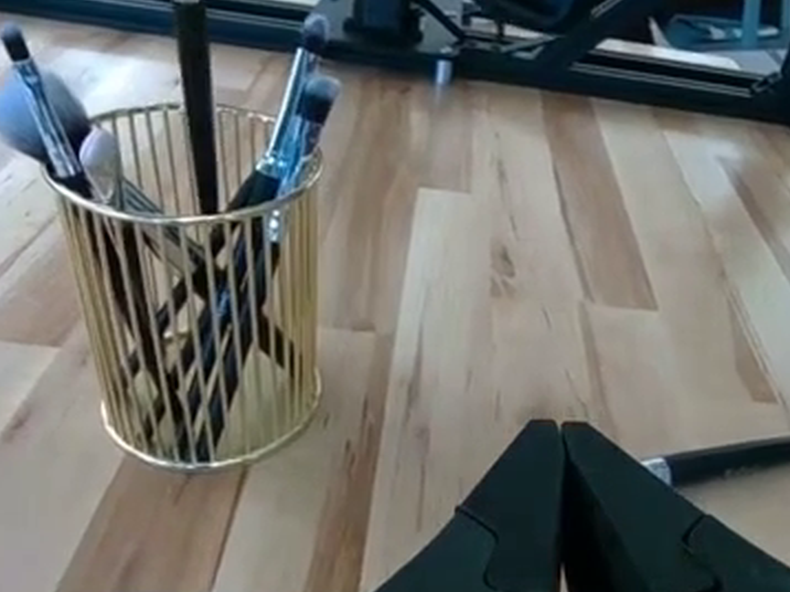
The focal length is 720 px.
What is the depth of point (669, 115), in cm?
59.5
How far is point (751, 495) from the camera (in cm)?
27.8
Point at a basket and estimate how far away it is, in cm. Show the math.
Pixel: (197, 281)
Edge pixels: (78, 287), (316, 287)
Size in the image = 316 - 78 = 238 px
Real size: about 7.3 cm
Depth = focal length * real size / size in the image = 720 * 7.3 / 238 = 22.1 cm
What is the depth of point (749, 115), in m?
0.619
